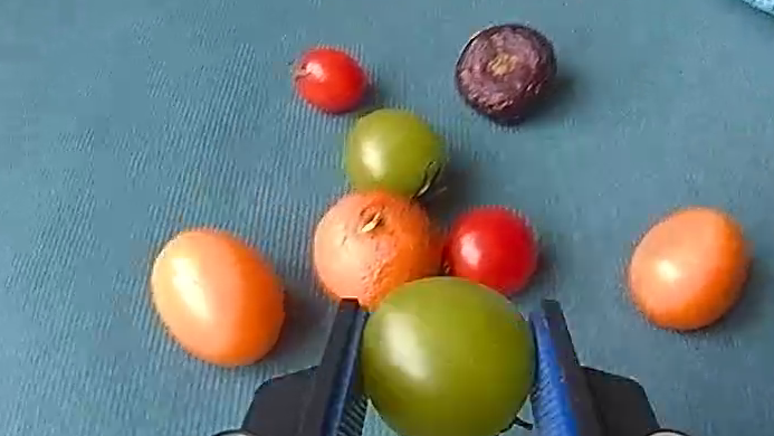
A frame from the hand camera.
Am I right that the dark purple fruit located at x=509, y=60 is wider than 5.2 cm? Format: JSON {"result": false}
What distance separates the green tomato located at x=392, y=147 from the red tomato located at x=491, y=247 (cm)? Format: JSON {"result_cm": 4.9}
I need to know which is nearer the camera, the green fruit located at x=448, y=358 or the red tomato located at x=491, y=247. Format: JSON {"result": "green fruit"}
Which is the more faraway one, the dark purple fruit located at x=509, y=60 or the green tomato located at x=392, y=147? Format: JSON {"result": "dark purple fruit"}
